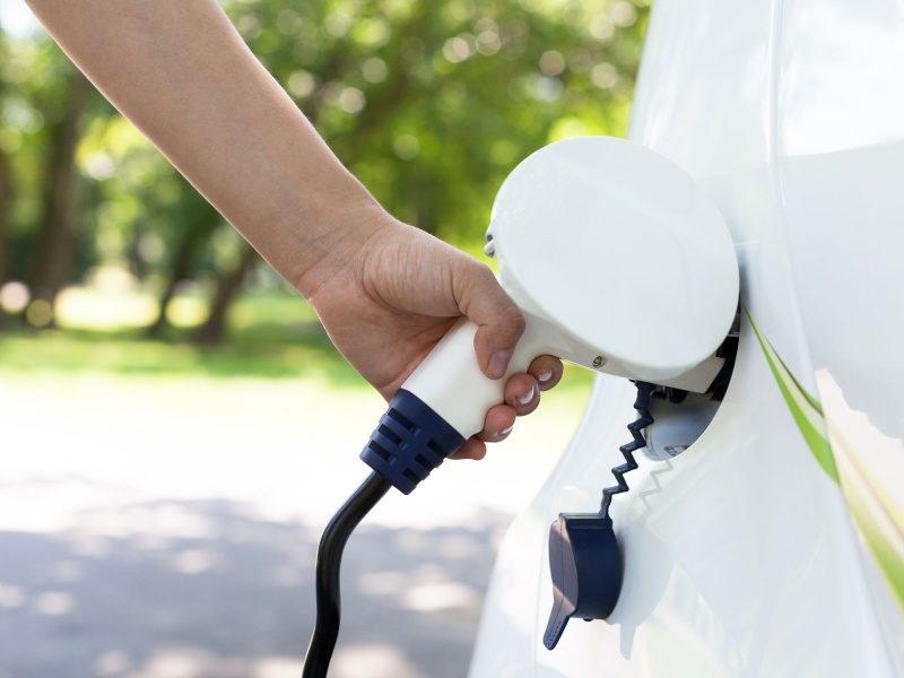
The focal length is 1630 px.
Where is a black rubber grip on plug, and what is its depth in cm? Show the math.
Location: (409, 442)
Edge pixels: (384, 477), (432, 409)
Size in pixels = sqrt((432 - 384)**2 + (477 - 409)**2) = 83 px
Real size ~ 4.3 cm
Distance from the camera = focal length * real size / size in pixels = 1630 * 4.3 / 83 = 84.4 cm
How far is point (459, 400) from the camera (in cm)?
83.4
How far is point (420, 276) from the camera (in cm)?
92.4
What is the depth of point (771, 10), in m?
0.740
